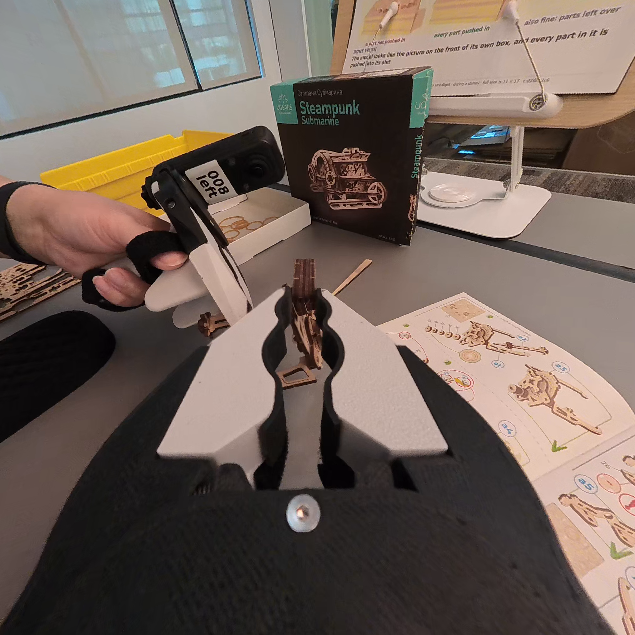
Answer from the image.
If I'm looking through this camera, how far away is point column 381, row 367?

That's 87 millimetres.

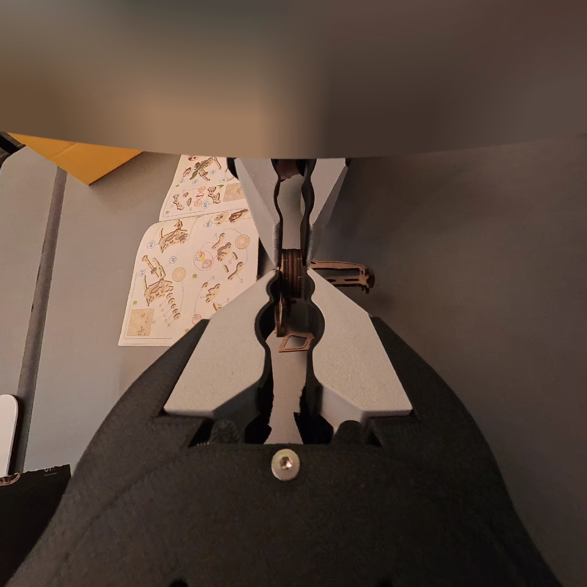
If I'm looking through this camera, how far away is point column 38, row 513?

That's 168 millimetres.

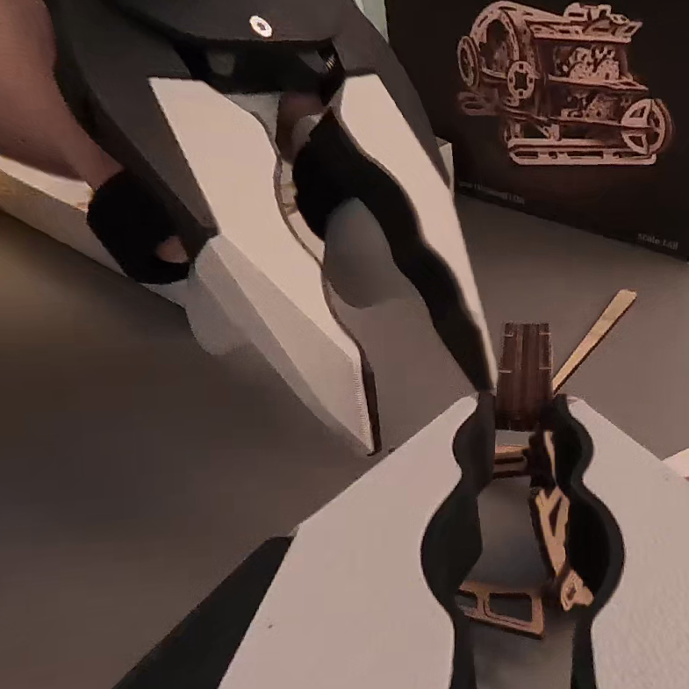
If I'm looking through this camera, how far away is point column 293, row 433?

That's 283 millimetres.

